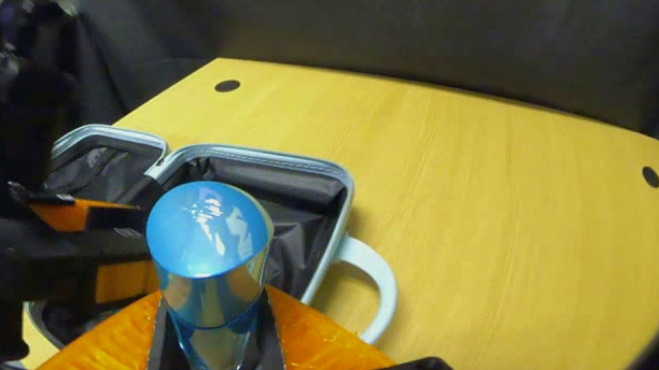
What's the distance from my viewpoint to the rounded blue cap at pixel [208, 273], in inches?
3.0 inches.
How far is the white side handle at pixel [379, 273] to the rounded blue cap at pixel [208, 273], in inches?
9.6 inches.
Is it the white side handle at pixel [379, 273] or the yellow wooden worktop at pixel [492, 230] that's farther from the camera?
The yellow wooden worktop.
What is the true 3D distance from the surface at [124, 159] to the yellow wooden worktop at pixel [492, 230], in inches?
20.5 inches.
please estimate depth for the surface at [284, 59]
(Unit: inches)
28.9 inches.
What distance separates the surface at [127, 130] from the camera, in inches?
17.7 inches.
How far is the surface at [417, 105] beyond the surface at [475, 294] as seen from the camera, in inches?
10.7 inches.
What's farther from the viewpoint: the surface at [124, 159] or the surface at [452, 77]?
The surface at [452, 77].
